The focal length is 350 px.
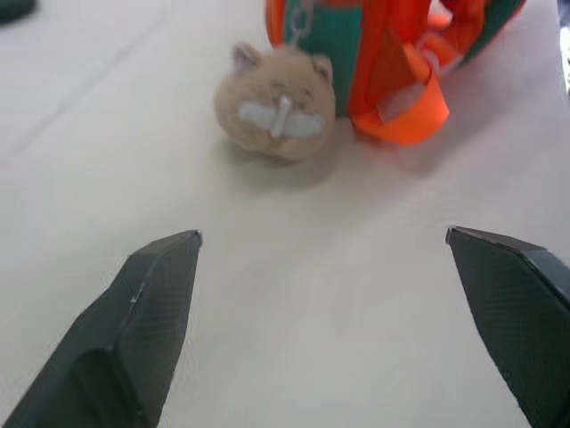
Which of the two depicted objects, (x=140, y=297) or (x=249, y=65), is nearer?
(x=140, y=297)

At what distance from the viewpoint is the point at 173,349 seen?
0.253 ft

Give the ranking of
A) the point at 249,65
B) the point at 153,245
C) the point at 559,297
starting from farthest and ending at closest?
the point at 249,65, the point at 153,245, the point at 559,297

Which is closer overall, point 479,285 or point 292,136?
point 479,285

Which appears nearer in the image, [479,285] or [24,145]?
[479,285]

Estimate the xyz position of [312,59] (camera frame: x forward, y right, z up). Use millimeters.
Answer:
(224, 17, 100)

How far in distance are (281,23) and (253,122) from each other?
0.242ft

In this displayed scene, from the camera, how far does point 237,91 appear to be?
223mm

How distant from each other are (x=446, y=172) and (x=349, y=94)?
91 millimetres

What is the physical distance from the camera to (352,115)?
273mm

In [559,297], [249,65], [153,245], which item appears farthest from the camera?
[249,65]

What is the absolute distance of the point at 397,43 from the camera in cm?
22.8

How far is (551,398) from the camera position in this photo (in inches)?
2.46

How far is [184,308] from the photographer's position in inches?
3.42

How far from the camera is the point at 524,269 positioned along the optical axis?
0.227 ft

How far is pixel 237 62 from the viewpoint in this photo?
0.759ft

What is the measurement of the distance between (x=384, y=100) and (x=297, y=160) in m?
0.080

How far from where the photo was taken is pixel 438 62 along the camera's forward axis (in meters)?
0.276

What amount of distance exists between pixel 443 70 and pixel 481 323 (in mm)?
260

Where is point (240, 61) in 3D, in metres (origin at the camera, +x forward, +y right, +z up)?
(0.229, -0.029, 0.101)

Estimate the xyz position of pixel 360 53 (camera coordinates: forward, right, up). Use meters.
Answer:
(0.230, 0.050, 0.107)

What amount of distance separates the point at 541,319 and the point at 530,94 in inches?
12.90
